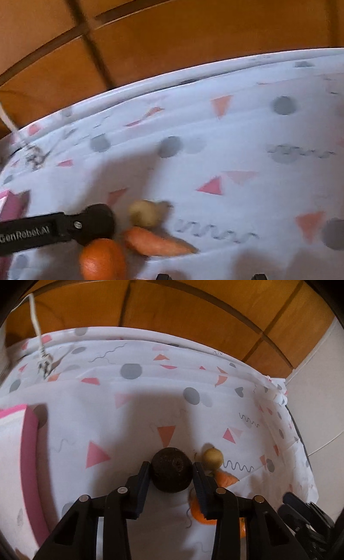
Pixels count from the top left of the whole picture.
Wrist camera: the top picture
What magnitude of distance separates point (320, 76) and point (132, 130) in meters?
0.241

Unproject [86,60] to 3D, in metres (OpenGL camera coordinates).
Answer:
(-0.152, 0.146, -0.442)

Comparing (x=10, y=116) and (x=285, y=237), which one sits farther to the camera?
(x=10, y=116)

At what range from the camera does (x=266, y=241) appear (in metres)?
0.175

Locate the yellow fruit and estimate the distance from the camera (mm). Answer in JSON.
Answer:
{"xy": [144, 213], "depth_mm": 218}

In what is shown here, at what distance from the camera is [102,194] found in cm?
28.4

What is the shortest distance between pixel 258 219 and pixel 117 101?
334 mm

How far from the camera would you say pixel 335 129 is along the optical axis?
0.247 meters

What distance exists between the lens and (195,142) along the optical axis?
30.3cm

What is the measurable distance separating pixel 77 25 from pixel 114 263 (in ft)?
1.284

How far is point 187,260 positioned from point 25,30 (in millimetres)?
467

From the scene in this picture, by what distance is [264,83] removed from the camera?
364mm

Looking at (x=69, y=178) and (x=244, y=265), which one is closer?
(x=244, y=265)

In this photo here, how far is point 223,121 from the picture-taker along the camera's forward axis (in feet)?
1.016

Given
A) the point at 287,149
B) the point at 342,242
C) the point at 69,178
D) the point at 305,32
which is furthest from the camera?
the point at 305,32

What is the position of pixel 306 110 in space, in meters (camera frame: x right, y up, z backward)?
(0.152, 0.041, -0.281)

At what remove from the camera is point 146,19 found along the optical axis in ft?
1.304

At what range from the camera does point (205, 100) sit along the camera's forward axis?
0.313m

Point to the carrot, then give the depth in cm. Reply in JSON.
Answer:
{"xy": [159, 244], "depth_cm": 19.2}
